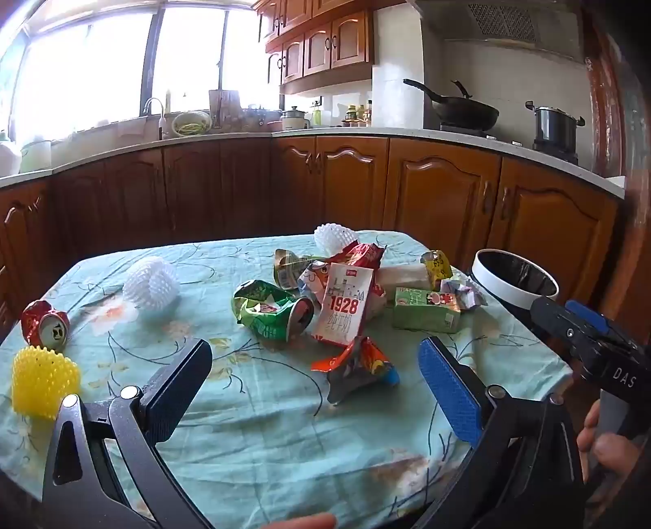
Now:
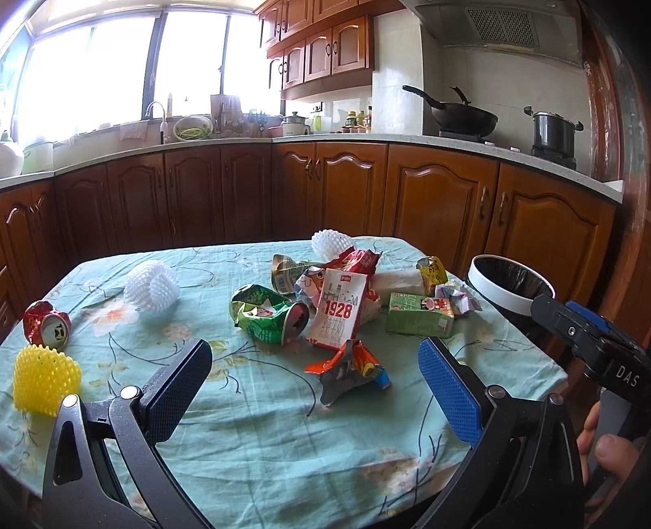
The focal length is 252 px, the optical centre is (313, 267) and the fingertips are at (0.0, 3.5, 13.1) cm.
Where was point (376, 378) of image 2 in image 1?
[385, 376]
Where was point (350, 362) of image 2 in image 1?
[358, 360]
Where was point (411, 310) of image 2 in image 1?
[417, 305]
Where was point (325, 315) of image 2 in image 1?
[331, 310]
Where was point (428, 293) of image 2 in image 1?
[433, 287]
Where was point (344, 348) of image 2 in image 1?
[352, 345]
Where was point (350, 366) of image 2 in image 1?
[357, 364]
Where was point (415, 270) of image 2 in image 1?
[420, 264]
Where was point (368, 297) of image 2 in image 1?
[374, 292]
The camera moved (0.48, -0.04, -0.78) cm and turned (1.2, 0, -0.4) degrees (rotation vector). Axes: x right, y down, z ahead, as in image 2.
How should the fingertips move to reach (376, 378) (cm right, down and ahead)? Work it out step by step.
Match in image 1: (385, 376)
Lens distortion: too large to triangulate
Depth ≈ 17.9 cm
Right of the camera ≈ 5.0 cm
Down from the camera ≈ 8.7 cm
Offset = (right, down, depth) − fingertips = (5.0, 8.7, 17.9) − (0.0, 3.5, 13.1) = (5.0, 5.2, 4.8) cm
Between the fingers? no
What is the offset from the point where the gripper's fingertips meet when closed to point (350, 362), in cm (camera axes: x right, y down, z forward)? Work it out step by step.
Match in image 1: (358, 360)
Lens distortion: small
With the camera's turn undone = (358, 360) rotated by (-1.2, 0, 0.4) degrees = (358, 366)
Shift in x = 358 − 350 = 8 px, too small to triangulate
Depth ≈ 18.3 cm
Right of the camera ≈ 2.9 cm
Down from the camera ≈ 7.4 cm
Offset = (right, down, depth) − fingertips = (2.9, 7.4, 18.3) − (0.0, 3.5, 13.1) = (2.9, 3.9, 5.2) cm
Between the fingers? no
